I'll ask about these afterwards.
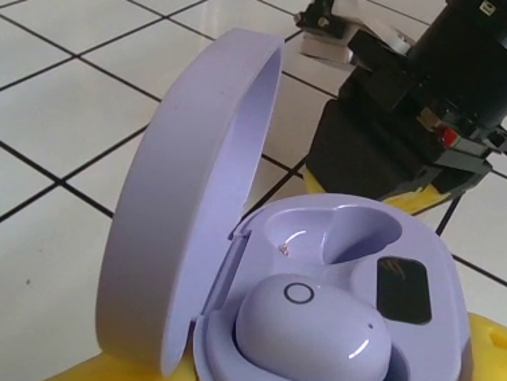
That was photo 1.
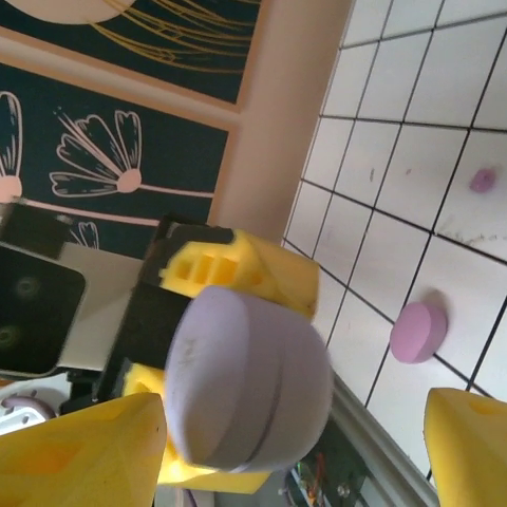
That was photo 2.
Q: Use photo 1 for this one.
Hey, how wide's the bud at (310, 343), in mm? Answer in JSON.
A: {"value_mm": 14}
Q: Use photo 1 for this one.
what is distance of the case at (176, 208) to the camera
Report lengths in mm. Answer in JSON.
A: {"value_mm": 55}
